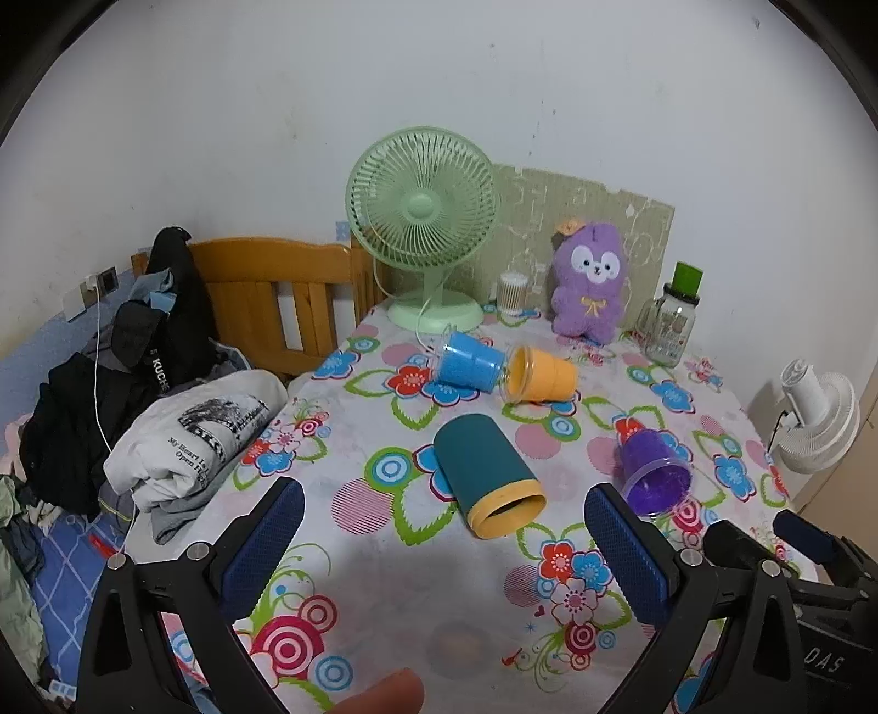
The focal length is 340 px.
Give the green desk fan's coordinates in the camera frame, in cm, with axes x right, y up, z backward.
(-2.5, 23.8, -39.0)
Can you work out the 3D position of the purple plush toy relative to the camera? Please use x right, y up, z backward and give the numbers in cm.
(25.7, 20.2, -51.9)
